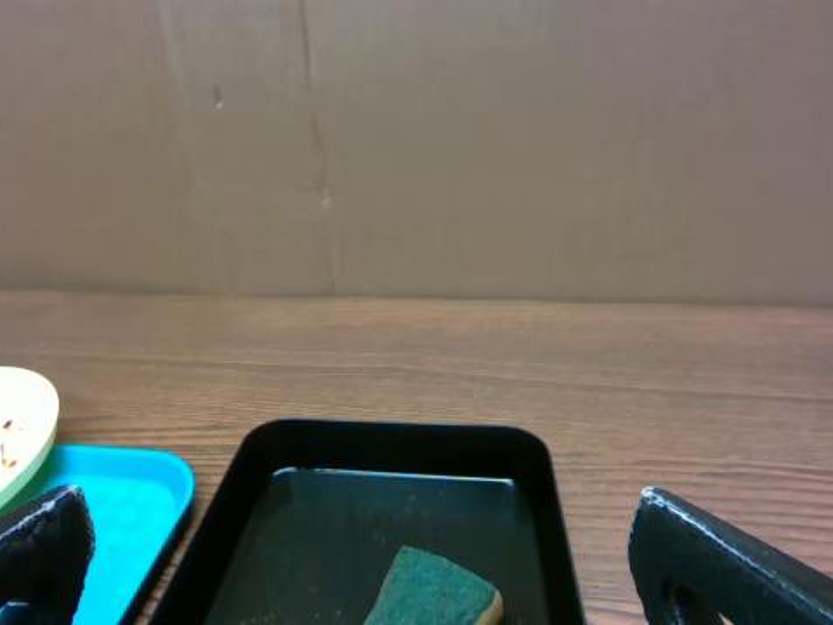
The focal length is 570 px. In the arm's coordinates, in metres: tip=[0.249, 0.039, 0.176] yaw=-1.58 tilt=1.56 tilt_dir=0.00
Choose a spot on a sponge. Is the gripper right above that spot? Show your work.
Sponge: pixel (432, 594)
Spot straight below the gripper: below the picture
Offset right in the picture: about 0.023 m
Offset up in the picture: about 0.106 m
Picture right, in the arm's axes = (cos(yaw), sin(yaw)) = (cos(-1.58), sin(-1.58)) = (-0.009, -1.000)
Picture up, in the arm's axes = (-sin(yaw), cos(yaw)) = (1.000, -0.009)
Move = offset right * picture right + offset up * picture up = 0.023 * (-0.009, -1.000) + 0.106 * (1.000, -0.009) = (0.106, -0.024) m
Target = tip + move = (0.249, 0.039) + (0.106, -0.024) = (0.355, 0.015) m
Distance to move = sqrt(0.106^2 + (-0.024)^2) = 0.109 m
Lined up (within 0.02 m)? 0.109 >= 0.02, so no
